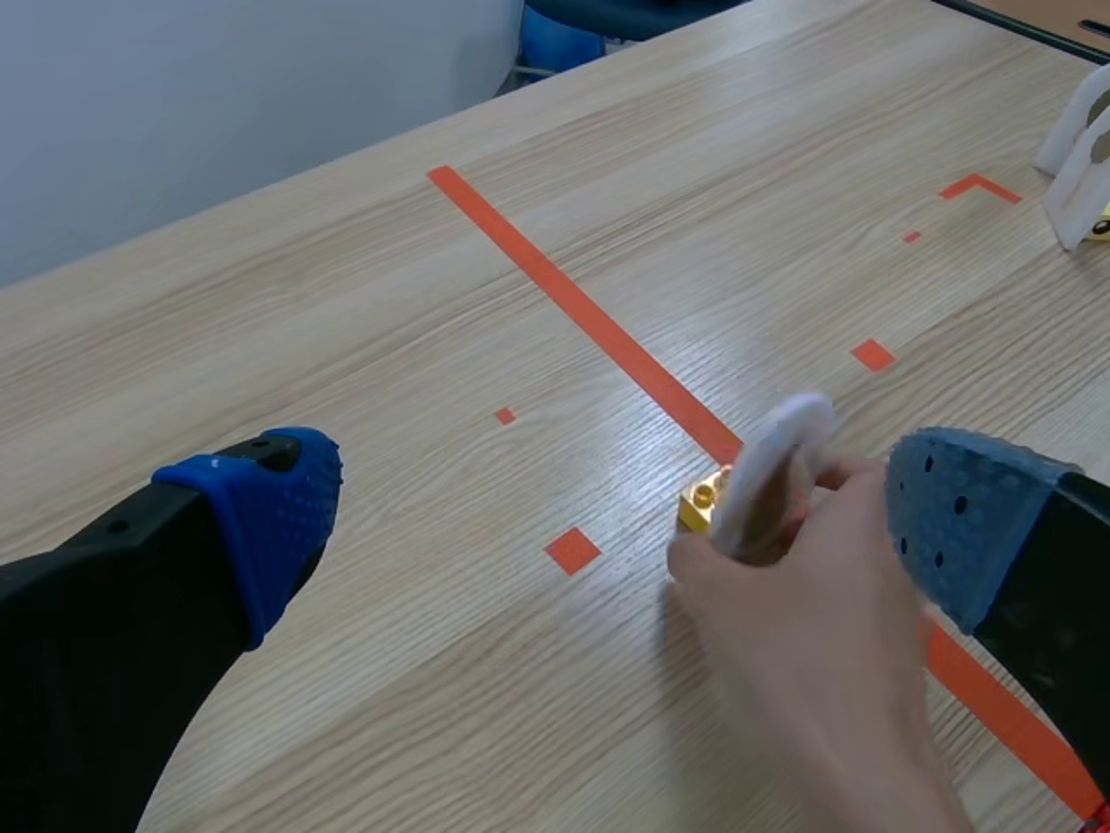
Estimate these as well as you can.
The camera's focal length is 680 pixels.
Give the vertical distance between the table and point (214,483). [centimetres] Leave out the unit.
23.1
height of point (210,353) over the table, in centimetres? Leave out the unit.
0.0
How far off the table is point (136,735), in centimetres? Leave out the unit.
22.6
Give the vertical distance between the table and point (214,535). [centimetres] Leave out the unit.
22.7
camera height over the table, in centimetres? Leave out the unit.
30.3
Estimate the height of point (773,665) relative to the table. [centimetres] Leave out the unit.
8.1
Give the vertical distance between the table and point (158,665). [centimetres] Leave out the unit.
22.7
